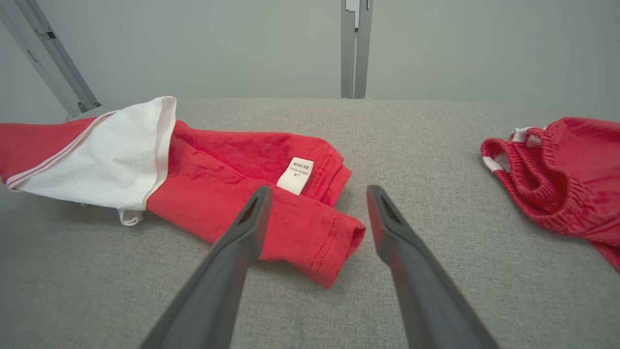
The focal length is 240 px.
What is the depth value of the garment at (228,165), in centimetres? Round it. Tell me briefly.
The estimated depth of the garment at (228,165) from the camera is 26 cm.
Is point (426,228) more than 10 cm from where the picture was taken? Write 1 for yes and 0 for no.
1
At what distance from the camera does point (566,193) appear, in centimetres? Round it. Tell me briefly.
The distance from the camera to point (566,193) is 19 cm.
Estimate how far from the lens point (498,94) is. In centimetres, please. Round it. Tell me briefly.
The z-distance from the camera to point (498,94) is 66 cm.
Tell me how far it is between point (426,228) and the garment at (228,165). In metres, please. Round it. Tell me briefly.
The real-world distance between point (426,228) and the garment at (228,165) is approximately 0.21 m.
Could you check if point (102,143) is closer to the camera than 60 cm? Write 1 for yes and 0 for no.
1
